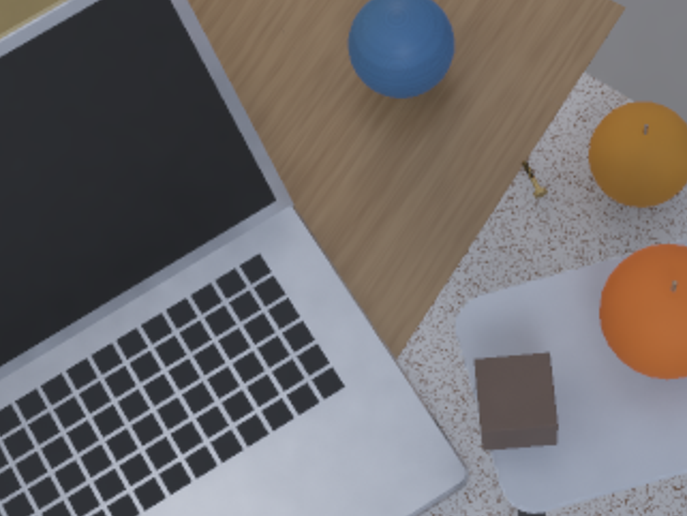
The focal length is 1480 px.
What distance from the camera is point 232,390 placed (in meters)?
0.958

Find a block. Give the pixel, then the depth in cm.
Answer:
[516,401], 75.1 cm

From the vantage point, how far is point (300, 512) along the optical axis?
92.4cm

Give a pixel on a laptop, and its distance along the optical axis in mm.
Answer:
(71, 356), 981 mm

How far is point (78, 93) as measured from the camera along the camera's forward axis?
90.0 cm

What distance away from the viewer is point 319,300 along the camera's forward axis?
0.975 meters

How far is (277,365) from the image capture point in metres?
0.962

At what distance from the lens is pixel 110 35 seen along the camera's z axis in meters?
0.890

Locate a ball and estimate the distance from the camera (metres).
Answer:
(401, 43), 0.974 metres
